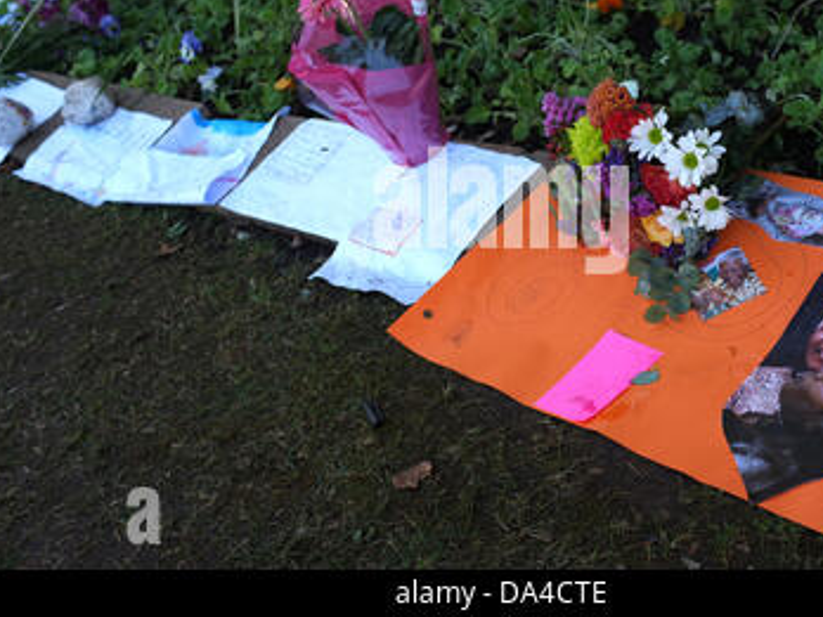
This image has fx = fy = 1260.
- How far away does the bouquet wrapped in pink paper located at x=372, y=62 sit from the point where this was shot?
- 182.8 cm.
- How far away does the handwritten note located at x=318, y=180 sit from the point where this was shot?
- 198.2 cm.
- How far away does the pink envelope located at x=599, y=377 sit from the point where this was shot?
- 156.7 cm.
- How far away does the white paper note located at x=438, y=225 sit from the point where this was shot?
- 183.2 cm.
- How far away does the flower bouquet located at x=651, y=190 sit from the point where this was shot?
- 162.7 cm.
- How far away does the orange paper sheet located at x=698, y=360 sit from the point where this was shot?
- 155.1 cm.
